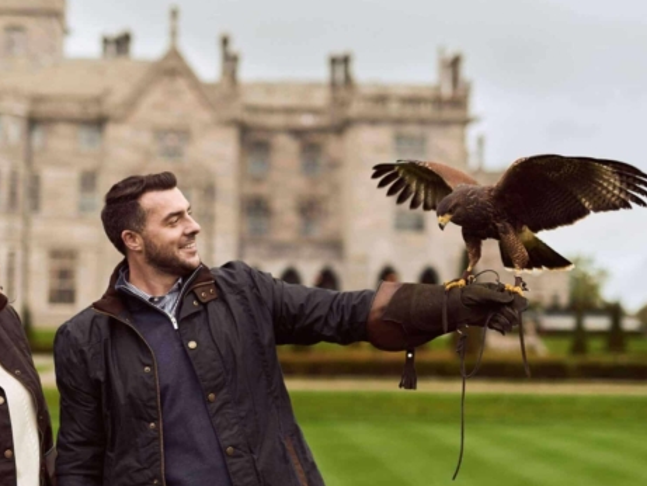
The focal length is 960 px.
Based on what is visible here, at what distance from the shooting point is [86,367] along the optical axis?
313cm

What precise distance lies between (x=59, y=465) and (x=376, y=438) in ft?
26.5

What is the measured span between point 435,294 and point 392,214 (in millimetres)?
33652

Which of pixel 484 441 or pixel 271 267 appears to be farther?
pixel 271 267

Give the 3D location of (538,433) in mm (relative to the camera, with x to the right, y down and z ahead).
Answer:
(2640, 2340, 11816)

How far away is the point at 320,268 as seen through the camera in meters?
37.5

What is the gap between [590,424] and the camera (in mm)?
13049

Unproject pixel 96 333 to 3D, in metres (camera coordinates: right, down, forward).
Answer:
(-0.76, 0.30, 3.16)

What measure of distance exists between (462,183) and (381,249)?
33152 millimetres

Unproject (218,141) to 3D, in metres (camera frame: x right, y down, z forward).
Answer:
(-4.03, -3.89, 36.46)

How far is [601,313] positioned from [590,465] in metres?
36.2

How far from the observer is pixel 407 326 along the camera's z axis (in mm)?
3129

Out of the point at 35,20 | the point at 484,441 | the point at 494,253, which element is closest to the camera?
the point at 484,441

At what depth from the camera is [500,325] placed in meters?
2.92

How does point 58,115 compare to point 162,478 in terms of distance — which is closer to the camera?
point 162,478

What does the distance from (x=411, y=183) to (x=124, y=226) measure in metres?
1.13

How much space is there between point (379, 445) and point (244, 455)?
24.9ft

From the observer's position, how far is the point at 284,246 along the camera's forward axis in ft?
123

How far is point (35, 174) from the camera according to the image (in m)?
36.2

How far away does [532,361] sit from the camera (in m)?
19.6

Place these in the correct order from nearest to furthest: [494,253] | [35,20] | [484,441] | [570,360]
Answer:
[484,441], [570,360], [494,253], [35,20]

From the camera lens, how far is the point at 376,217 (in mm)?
36525

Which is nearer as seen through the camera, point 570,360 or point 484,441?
point 484,441
